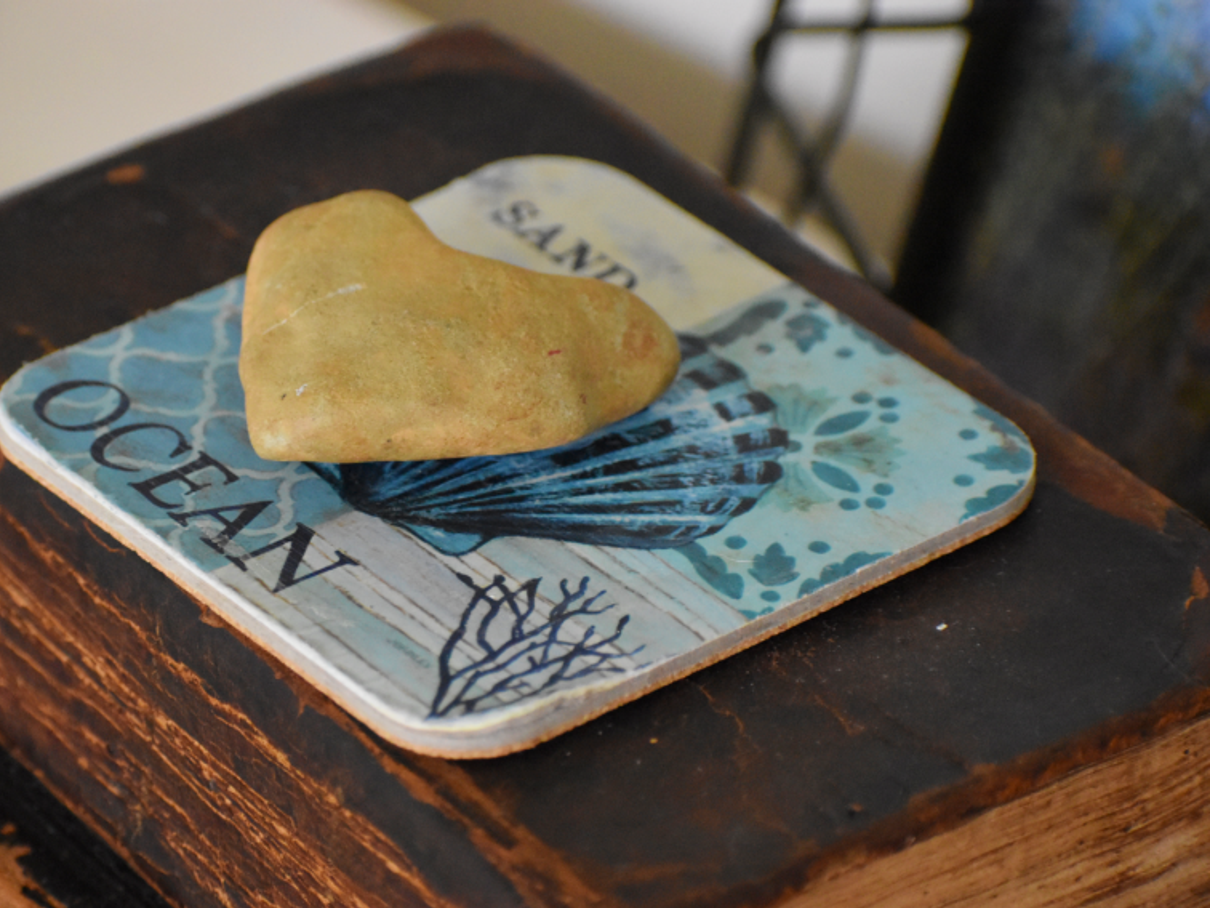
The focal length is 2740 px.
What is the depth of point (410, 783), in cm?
30.7
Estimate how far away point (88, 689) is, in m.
0.35
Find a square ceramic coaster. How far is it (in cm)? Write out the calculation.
Position in the image: (552, 526)
Edges: (12, 460), (1028, 460)
Size in the image = 1028 − 12 = 1016 px
Physical size ≈ 12.4 cm
Distance from the camera = focal length × physical size / size in the image = 2740 × 12.4 / 1016 = 33.4 cm
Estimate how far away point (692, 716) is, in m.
0.32
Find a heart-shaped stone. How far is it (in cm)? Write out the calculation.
Position in the image: (429, 343)
Edges: (245, 321), (674, 373)
Size in the image = √((674 − 245)² + (373 − 321)²) = 432 px
Physical size ≈ 5.2 cm
Distance from the camera = focal length × physical size / size in the image = 2740 × 5.2 / 432 = 33.0 cm
